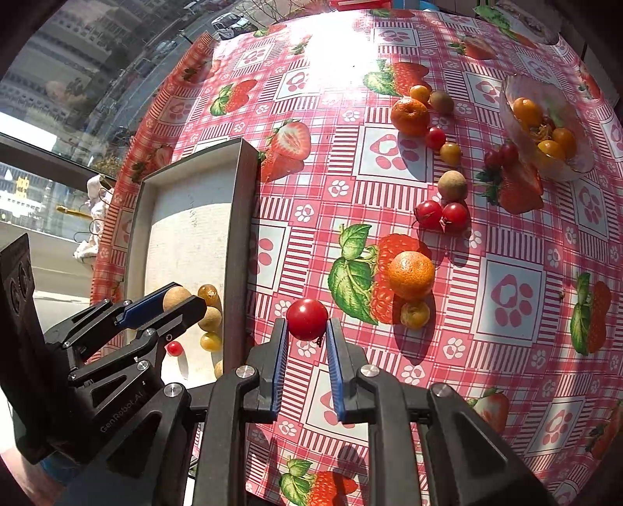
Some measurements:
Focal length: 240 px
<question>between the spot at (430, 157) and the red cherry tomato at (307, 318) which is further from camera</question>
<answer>spot at (430, 157)</answer>
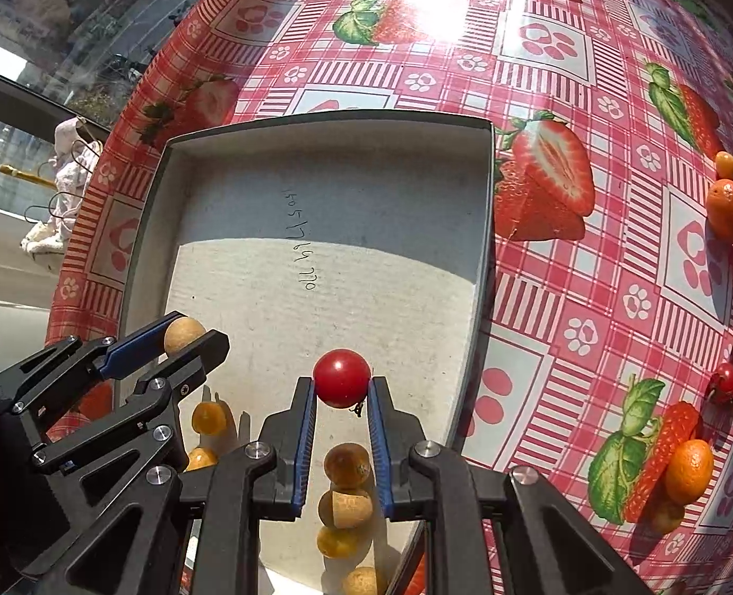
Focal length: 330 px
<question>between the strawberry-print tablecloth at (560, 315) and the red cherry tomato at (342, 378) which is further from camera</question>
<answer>strawberry-print tablecloth</answer>
